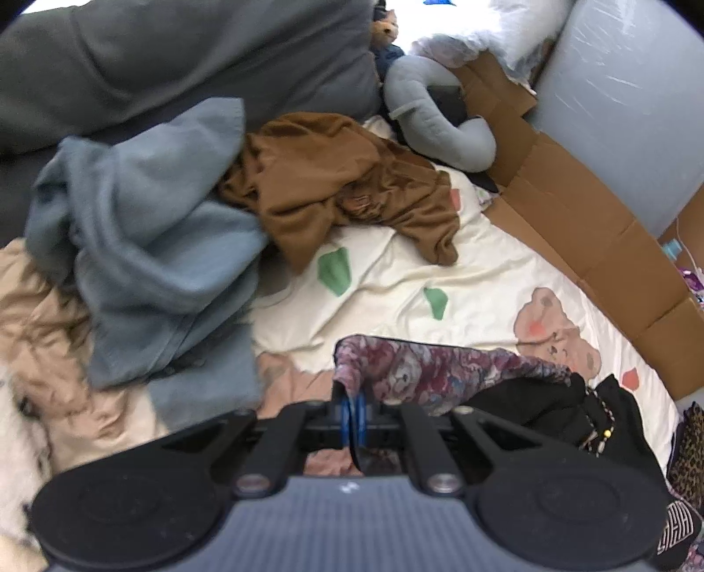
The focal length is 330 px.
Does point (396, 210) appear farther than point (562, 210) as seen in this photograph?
No

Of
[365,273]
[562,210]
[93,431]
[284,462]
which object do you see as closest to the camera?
[284,462]

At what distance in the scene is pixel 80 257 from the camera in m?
0.251

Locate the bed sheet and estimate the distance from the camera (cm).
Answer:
(396, 268), 47.9 cm

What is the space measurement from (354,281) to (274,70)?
13.96 inches

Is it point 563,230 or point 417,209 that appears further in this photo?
point 563,230

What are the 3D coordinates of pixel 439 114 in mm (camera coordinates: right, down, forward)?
(158, -345, 498)

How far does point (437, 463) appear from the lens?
65 mm

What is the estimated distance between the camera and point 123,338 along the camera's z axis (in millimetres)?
285

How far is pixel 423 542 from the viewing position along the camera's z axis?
0.138 ft

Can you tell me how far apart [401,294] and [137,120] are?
42.5 cm

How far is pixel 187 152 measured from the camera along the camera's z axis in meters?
0.285

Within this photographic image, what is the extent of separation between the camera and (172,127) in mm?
275

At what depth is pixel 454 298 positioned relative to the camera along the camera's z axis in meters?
0.489

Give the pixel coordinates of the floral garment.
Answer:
[440, 369]

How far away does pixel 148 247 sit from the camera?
0.896 ft

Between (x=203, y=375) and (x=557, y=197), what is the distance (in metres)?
0.765

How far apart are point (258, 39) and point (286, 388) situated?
484mm

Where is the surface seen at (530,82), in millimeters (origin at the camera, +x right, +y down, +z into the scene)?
(385, -483, 502)
